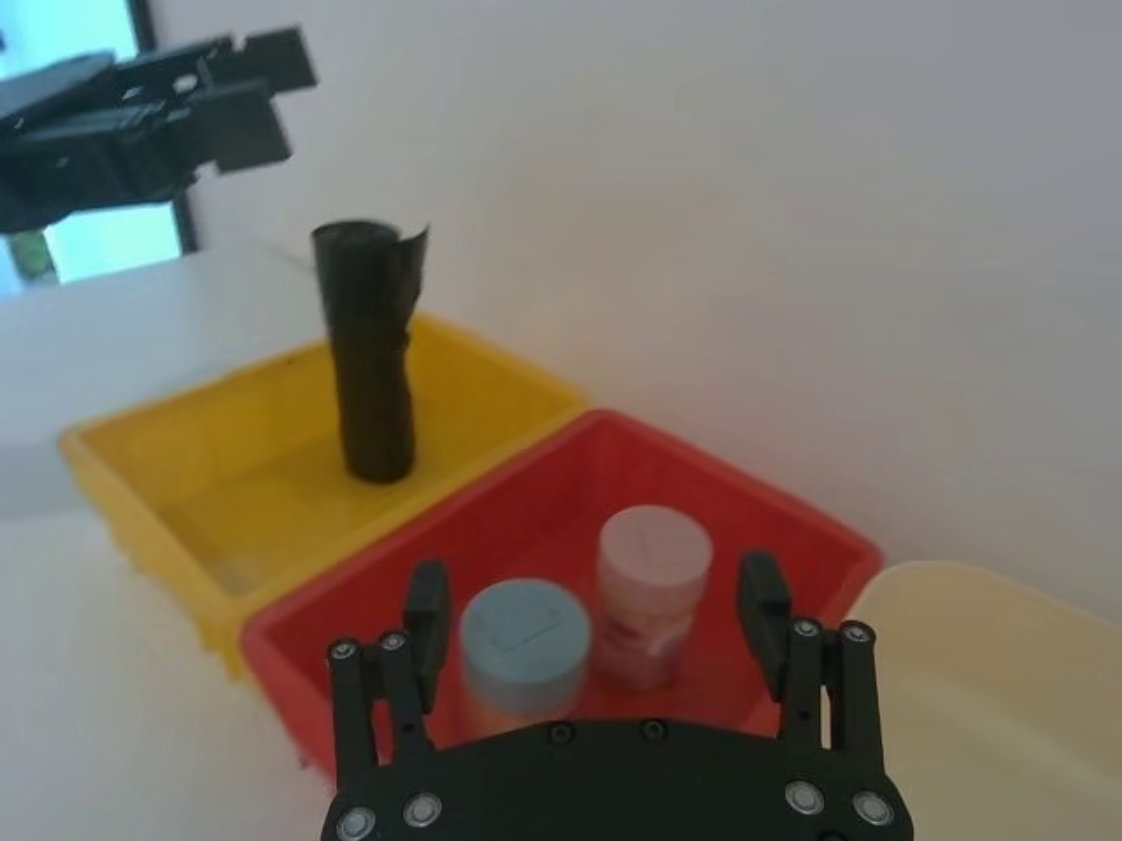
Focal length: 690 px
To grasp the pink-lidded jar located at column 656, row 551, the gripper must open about 4.5 cm.
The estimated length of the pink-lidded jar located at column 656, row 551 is 8.9 cm.
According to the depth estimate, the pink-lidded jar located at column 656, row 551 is 31.0 cm from the camera.
